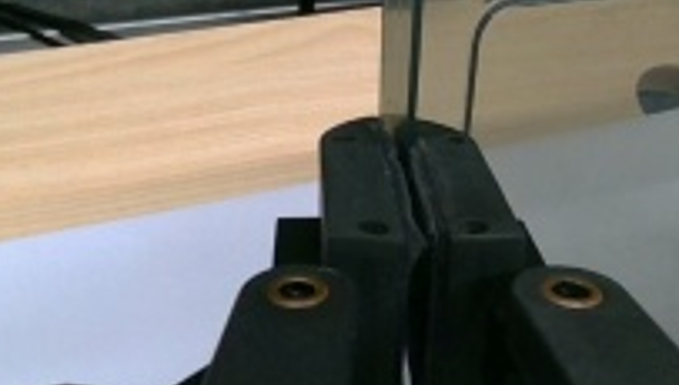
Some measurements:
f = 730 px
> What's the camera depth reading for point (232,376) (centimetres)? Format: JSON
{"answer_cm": 6.3}
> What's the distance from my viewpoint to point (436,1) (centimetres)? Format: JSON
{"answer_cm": 10.3}
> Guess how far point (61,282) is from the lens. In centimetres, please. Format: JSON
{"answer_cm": 21.6}
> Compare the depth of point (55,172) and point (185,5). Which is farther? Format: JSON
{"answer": "point (185,5)"}
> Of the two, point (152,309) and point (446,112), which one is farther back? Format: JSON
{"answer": "point (152,309)"}
